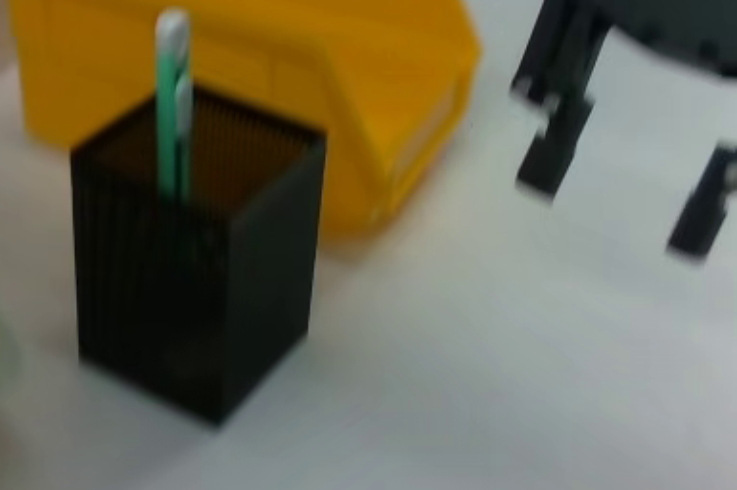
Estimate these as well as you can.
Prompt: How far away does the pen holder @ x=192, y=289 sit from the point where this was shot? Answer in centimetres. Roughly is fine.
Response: 43 cm, roughly.

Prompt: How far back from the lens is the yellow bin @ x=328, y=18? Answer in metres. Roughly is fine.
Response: It's roughly 0.64 m from the lens.

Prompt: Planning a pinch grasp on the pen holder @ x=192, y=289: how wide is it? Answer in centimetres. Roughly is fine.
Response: 10 cm wide.

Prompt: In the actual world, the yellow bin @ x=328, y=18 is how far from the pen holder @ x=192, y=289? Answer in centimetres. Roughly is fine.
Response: I'd say 25 cm.

